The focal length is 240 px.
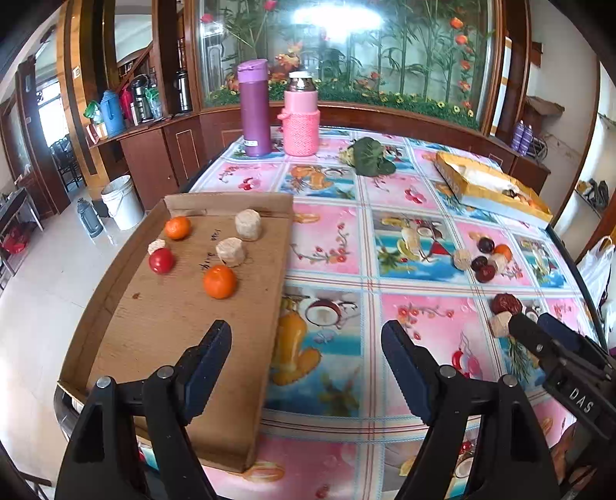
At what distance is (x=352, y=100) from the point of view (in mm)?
1108

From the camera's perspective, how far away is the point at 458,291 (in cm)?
23.9

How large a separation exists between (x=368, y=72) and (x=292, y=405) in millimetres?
1478

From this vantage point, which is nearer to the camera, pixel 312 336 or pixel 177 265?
pixel 312 336

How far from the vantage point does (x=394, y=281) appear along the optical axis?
252 millimetres

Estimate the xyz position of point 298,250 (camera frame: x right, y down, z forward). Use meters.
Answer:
(-0.010, -0.010, 0.285)

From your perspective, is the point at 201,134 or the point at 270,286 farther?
the point at 201,134

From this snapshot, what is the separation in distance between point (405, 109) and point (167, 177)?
154.6 cm

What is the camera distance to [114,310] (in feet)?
0.68

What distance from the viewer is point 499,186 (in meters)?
0.45

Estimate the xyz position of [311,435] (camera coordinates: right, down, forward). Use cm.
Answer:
(0.4, 13.5, 14.5)

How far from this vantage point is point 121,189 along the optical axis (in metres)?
1.30

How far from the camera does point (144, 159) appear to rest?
119.8 centimetres

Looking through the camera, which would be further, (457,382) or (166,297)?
(166,297)

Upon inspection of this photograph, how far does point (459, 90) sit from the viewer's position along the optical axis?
944 millimetres

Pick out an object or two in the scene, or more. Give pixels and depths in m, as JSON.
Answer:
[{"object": "fruit-print tablecloth", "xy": [404, 215], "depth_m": 0.332}]

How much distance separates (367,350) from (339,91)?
54.38 inches

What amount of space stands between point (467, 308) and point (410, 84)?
139.5 centimetres
